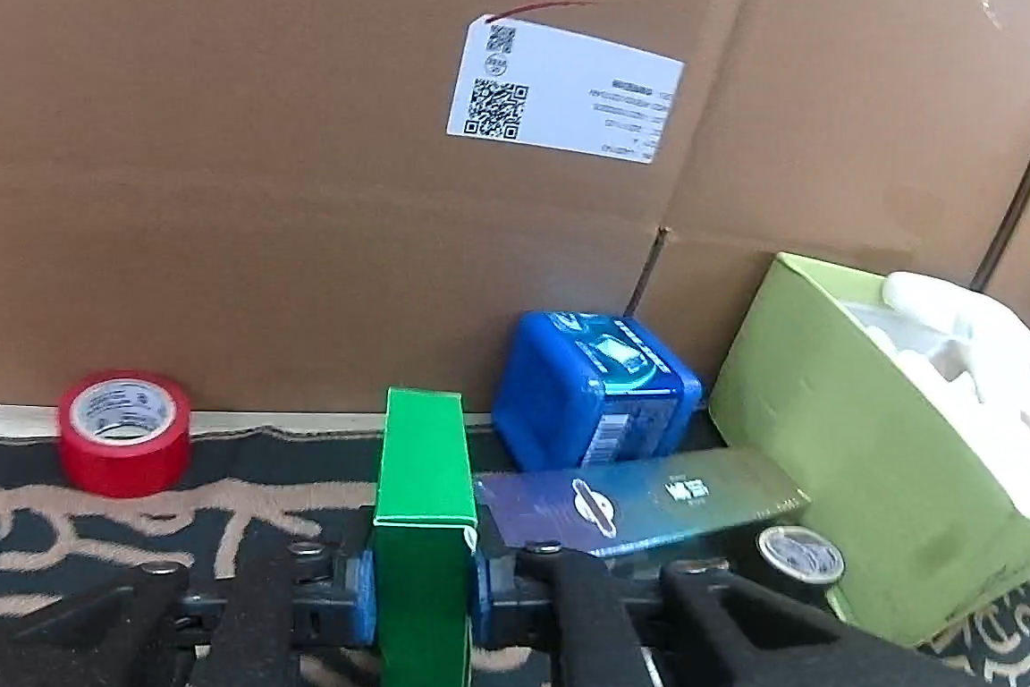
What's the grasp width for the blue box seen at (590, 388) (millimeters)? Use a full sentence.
The span of the blue box seen at (590, 388) from edge to edge is 78 mm.
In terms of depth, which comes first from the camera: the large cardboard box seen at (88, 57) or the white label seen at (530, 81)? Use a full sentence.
From the camera's viewpoint, the closer of the large cardboard box seen at (88, 57) and the white label seen at (530, 81) is the large cardboard box.
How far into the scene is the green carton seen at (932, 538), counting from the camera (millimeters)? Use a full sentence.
The picture puts the green carton seen at (932, 538) at a depth of 176 mm.
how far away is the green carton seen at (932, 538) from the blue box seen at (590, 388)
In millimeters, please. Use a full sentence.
Between the blue box seen at (590, 388) and the green carton seen at (932, 538), the distance is 140 mm.
